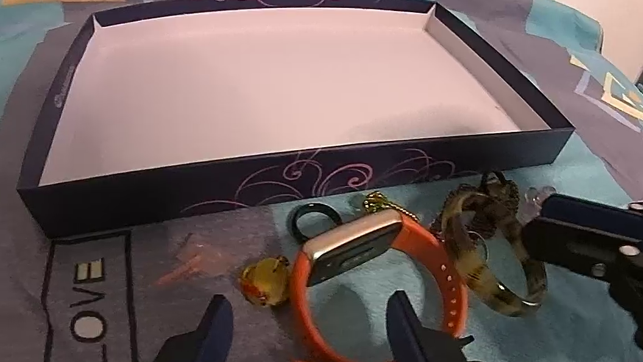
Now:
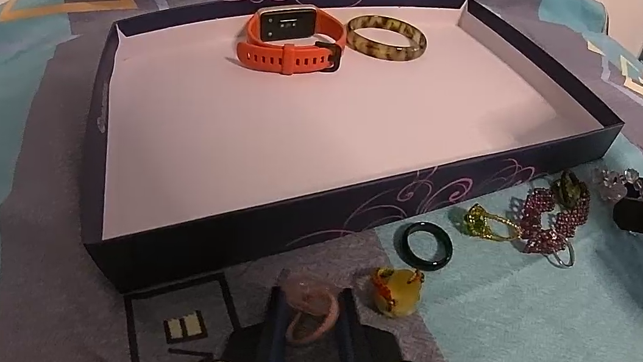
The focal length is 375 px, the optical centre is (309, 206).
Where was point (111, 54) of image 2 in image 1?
[84, 41]
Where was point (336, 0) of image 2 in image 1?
[296, 0]
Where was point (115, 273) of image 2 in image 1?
[44, 218]
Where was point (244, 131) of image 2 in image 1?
[181, 114]
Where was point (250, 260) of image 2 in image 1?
[154, 220]
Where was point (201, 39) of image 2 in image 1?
[169, 31]
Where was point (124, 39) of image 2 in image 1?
[100, 28]
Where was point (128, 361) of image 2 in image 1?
[40, 291]
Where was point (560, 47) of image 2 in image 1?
[536, 58]
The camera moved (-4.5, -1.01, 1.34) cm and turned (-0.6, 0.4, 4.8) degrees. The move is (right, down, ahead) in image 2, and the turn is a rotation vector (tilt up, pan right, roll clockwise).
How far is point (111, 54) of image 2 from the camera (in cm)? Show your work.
In image 1: (84, 41)
Lens distortion: too large to triangulate
Depth by eye ≈ 19.1 cm
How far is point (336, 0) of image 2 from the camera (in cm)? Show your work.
In image 1: (296, 0)
Lens distortion: too large to triangulate
Depth by eye ≈ 25.4 cm
